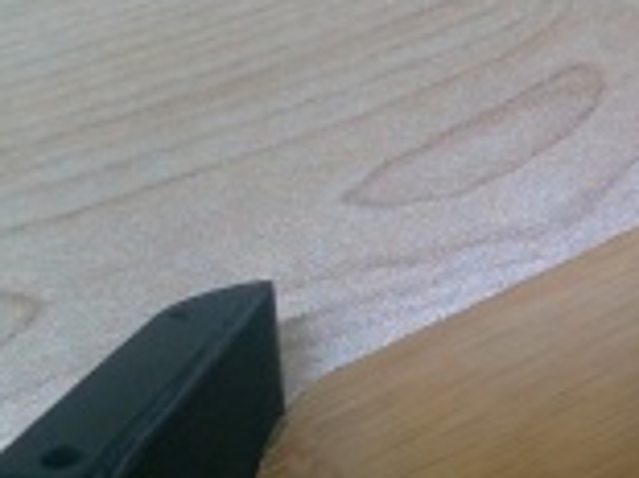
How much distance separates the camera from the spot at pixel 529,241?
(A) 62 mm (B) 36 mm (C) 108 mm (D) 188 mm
C
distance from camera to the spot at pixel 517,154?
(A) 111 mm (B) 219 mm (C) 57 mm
A
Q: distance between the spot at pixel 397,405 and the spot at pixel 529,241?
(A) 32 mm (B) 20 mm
A
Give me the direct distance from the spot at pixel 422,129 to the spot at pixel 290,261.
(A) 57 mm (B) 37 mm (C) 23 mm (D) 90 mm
C
